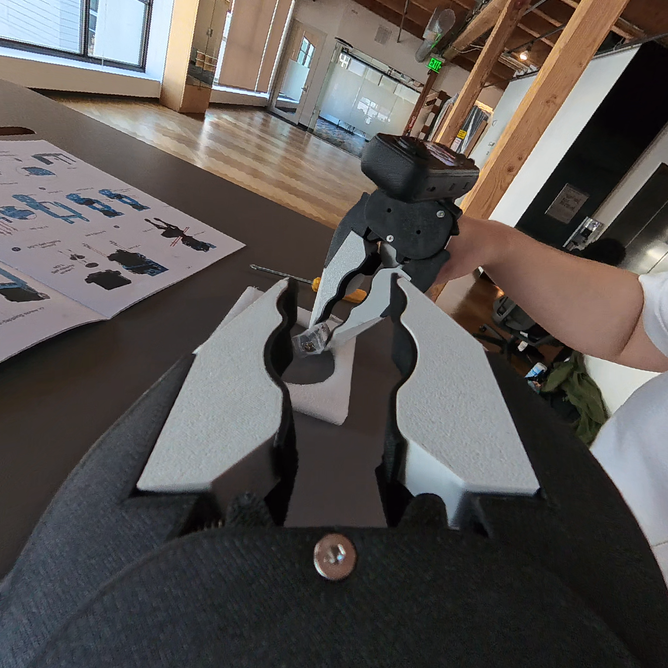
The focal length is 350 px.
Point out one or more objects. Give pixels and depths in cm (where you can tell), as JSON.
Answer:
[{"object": "foam", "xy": [321, 397], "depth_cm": 27.5}, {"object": "open instruction booklet", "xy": [63, 237], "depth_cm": 30.9}, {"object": "yellow handle", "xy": [354, 296]}, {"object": "bag", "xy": [310, 342], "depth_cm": 30.1}]

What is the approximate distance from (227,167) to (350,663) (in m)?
4.770

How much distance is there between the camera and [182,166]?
56.6 centimetres

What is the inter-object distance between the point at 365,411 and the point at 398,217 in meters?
0.159

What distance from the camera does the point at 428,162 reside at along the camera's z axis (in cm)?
18.9

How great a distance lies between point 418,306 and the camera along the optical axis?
111mm

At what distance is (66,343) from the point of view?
0.233m

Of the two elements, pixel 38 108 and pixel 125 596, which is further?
pixel 38 108

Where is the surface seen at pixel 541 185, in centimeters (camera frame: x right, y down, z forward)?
(265.0, -191.2, 422.4)

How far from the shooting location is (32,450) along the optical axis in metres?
0.180

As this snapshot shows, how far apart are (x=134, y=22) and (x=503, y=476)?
672.9cm

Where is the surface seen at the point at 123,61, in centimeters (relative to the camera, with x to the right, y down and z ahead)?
(-288.7, -380.9, 472.0)

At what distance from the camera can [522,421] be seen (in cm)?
7.4

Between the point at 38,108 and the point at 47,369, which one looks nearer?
the point at 47,369

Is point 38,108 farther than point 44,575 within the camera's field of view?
Yes

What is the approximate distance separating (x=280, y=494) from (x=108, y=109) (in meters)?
5.388

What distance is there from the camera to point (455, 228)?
25.8 cm

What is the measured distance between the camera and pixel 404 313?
0.108 m
